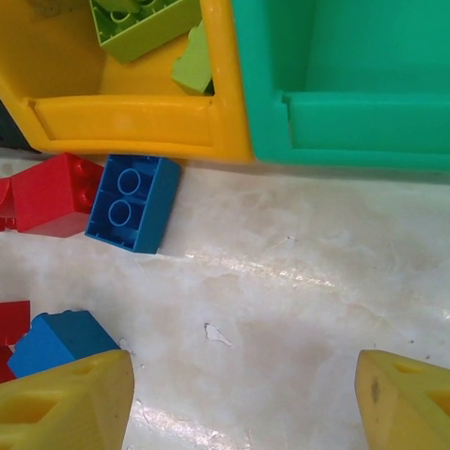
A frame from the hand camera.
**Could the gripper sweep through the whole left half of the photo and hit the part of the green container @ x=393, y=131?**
no

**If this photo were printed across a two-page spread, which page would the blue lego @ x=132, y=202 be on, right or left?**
left

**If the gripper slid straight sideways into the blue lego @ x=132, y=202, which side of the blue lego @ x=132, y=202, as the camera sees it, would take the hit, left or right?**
right

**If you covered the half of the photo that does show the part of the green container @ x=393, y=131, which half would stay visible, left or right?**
left

